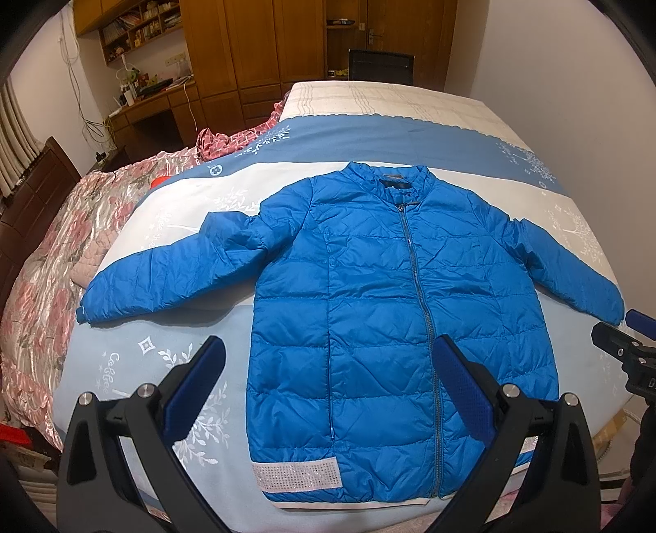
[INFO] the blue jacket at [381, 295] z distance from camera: 32.5 centimeters
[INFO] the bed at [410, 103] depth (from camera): 77.6 centimeters
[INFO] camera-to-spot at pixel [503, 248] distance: 37.4 centimeters
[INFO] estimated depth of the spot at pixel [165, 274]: 36.2 centimeters
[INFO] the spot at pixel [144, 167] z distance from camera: 120.5 centimeters
